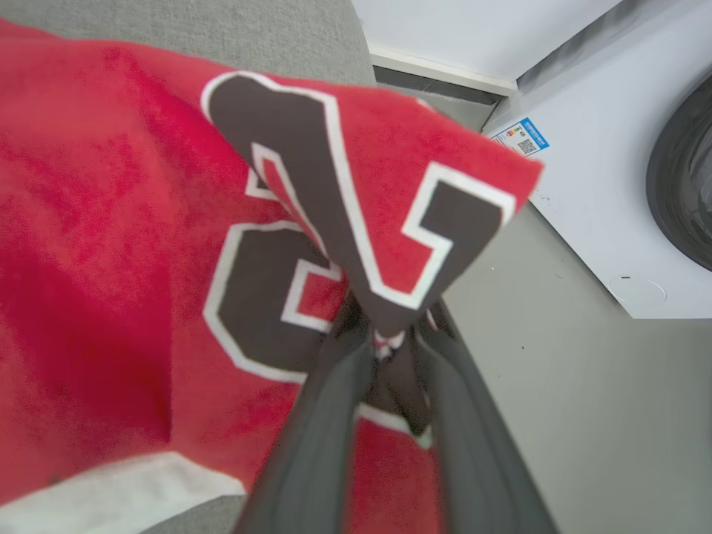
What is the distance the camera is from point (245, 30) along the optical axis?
182 millimetres

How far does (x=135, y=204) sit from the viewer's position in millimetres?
143

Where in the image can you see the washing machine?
[584, 223]

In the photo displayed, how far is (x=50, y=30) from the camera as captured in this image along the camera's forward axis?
14.2cm

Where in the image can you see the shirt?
[66, 245]

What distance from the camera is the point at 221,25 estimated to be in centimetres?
17.6

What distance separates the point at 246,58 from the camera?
17.9 centimetres

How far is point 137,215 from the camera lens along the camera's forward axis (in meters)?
0.144

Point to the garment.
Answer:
[103,245]

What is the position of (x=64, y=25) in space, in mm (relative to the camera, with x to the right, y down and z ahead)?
(-115, -95, 145)

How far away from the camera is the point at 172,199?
0.462 feet

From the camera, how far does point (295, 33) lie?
7.77 inches

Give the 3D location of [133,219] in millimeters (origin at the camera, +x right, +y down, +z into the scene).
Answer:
(-85, -18, 144)
